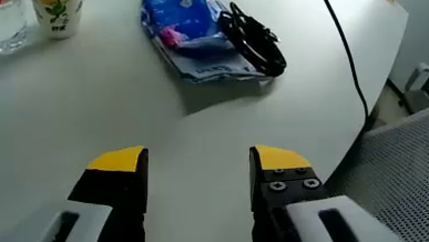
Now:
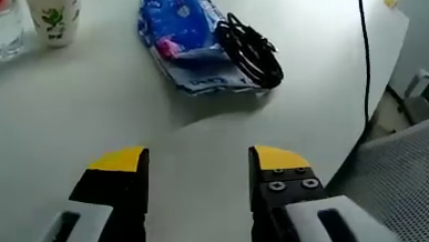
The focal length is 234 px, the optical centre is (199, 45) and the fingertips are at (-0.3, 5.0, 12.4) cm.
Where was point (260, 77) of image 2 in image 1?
[264, 65]
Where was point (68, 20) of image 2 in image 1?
[71, 11]
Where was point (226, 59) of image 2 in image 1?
[230, 47]
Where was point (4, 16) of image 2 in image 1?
[7, 8]
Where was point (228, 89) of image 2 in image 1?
[233, 76]
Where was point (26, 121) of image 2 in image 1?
[29, 113]
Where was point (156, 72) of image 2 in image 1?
[160, 62]
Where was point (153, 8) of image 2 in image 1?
out of view
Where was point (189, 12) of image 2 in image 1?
[191, 3]
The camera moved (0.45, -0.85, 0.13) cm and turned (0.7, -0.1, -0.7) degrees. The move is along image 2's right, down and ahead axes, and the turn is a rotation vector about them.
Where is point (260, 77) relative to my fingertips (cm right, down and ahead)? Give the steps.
In image 1: (264, 65)
Lens distortion: small
Without the rotation = (264, 65) rotated by (-0.7, 0.1, 0.7) degrees = (264, 69)
Shift in y = 69 − 77 = -8 px, too small to triangulate
Depth by eye ≈ 23.8 cm
Right of the camera ≈ 6.4 cm
Down from the camera ≈ 3.3 cm
Offset = (right, down, depth) − fingertips = (6.4, 3.3, 23.8) − (-0.3, 5.0, 12.4) = (6.7, -1.7, 11.4) cm
Between the fingers? no
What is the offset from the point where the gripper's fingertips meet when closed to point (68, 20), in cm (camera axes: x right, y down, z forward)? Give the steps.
In image 1: (71, 11)
Lens distortion: too large to triangulate
Depth by eye ≈ 21.5 cm
Right of the camera ≈ -13.6 cm
Down from the camera ≈ -2.6 cm
Offset = (right, down, depth) − fingertips = (-13.6, -2.6, 21.5) − (-0.3, 5.0, 12.4) = (-13.3, -7.6, 9.1) cm
Between the fingers? no
